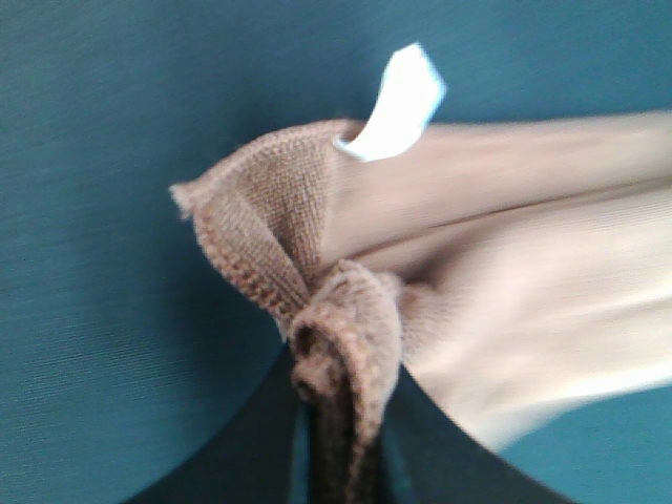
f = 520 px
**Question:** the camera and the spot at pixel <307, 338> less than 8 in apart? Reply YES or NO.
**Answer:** YES

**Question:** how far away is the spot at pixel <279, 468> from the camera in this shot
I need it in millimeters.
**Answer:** 66 mm

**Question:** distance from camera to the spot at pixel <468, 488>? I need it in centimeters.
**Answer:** 6.1 cm

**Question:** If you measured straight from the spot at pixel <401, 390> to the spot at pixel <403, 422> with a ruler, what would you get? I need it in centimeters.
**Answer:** 1.0 cm

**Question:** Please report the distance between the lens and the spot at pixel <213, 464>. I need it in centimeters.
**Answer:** 6.8 cm

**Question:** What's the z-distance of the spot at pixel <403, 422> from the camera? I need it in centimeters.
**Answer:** 7.9 cm

